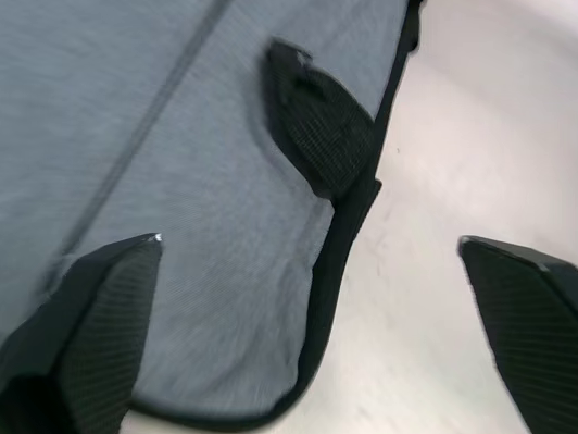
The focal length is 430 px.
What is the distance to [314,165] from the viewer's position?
0.650 feet

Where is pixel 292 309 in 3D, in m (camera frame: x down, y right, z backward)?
(0.037, 0.001, -0.173)

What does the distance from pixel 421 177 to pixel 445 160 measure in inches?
0.84

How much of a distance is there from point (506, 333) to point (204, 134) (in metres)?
0.143

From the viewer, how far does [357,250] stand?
0.189 meters

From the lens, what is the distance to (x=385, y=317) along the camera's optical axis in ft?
0.577

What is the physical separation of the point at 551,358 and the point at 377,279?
0.366 ft

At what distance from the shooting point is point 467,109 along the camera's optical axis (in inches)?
9.73

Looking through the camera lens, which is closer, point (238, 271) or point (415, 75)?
point (238, 271)

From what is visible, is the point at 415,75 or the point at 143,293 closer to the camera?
the point at 143,293

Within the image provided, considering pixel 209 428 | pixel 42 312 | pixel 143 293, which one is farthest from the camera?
pixel 209 428

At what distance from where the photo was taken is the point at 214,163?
185 millimetres

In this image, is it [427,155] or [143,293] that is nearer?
[143,293]

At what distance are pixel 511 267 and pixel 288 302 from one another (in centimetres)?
10.3

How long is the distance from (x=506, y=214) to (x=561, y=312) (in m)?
0.163

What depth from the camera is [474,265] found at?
0.099m

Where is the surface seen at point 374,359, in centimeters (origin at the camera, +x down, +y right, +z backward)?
(5.4, 3.2, -16.6)

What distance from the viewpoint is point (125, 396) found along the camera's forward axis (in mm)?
78

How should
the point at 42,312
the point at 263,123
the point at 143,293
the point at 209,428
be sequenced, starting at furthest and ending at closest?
the point at 263,123 > the point at 209,428 > the point at 143,293 > the point at 42,312

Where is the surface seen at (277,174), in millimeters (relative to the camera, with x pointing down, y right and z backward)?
(-19, -5, -193)

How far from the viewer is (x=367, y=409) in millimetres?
157

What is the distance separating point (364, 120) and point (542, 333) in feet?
0.503

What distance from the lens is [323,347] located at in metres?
0.167
